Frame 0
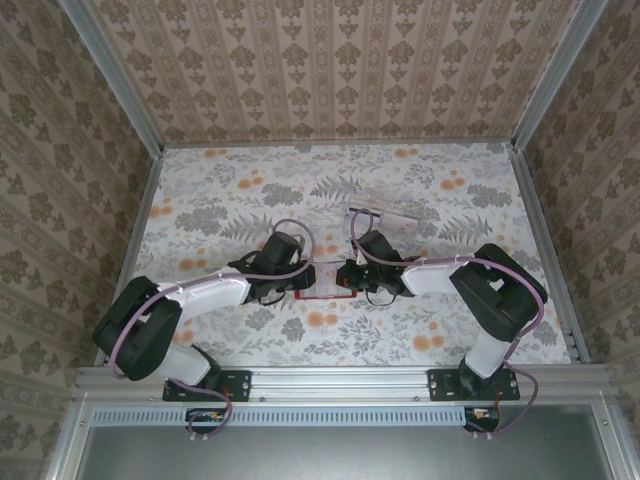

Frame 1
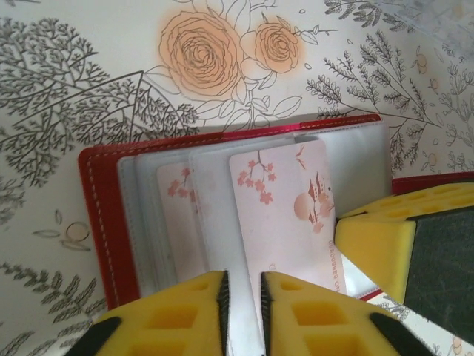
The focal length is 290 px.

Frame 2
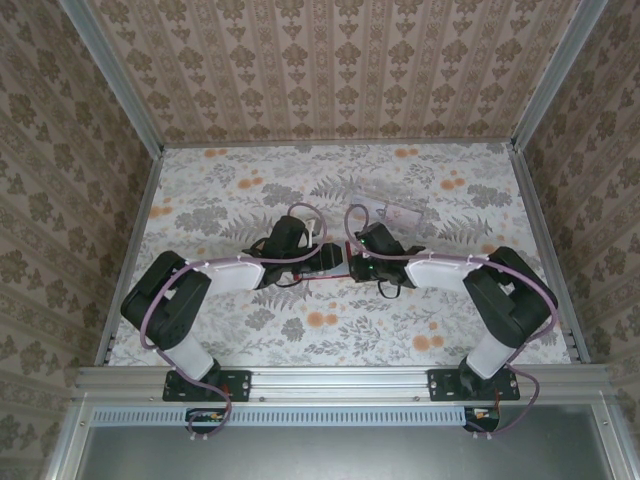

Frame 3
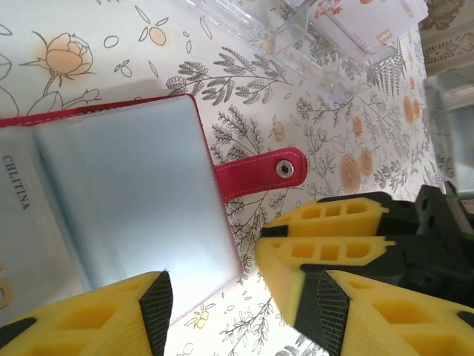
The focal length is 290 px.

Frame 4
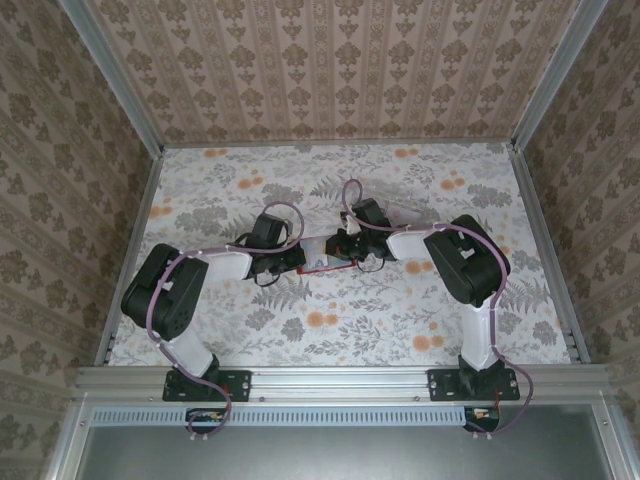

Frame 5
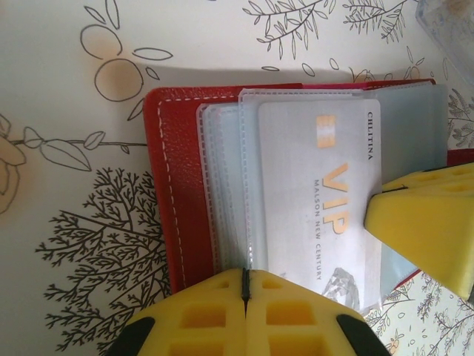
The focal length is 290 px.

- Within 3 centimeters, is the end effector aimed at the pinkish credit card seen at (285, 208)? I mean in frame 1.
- yep
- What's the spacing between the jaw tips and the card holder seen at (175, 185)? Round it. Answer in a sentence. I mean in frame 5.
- The separation between the fingertips and the card holder seen at (175, 185) measures 4 centimeters.
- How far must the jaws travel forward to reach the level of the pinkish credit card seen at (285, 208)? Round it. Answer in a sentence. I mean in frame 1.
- Along where the gripper points, the separation between its tips and the pinkish credit card seen at (285, 208) is 4 centimeters.
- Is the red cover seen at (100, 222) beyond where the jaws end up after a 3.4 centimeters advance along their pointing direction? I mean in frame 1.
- nope
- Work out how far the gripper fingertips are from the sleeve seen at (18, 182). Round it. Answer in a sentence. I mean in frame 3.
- The sleeve seen at (18, 182) is located 8 centimeters from the end effector's fingertips.
